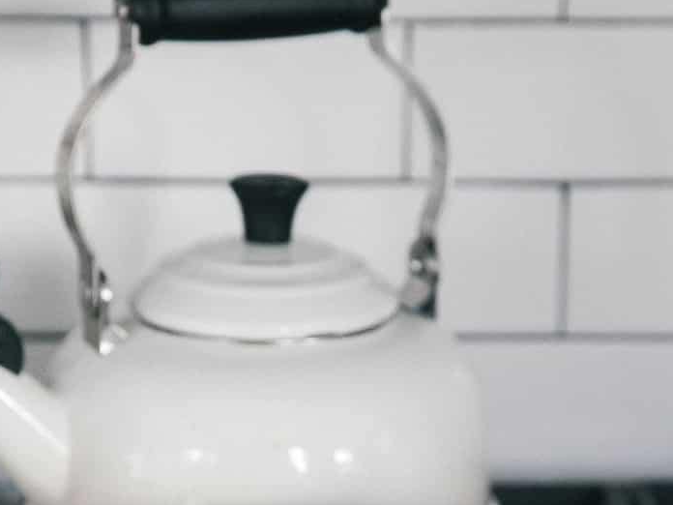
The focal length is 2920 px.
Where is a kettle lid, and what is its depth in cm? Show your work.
Pixel: (264, 278)
Edge pixels: (145, 281), (389, 284)
Apparent size = √((389 − 145)² + (284 − 281)²) = 244 px
True size ≈ 10.2 cm
Distance = focal length × true size ÷ apparent size = 2920 × 10.2 ÷ 244 = 122.1 cm
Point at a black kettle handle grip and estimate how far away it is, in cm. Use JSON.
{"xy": [253, 4], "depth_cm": 119.3}
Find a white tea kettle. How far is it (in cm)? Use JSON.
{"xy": [227, 337], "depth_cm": 120.7}
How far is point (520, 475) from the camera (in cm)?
144.9
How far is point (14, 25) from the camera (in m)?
1.363
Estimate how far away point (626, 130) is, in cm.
138.3
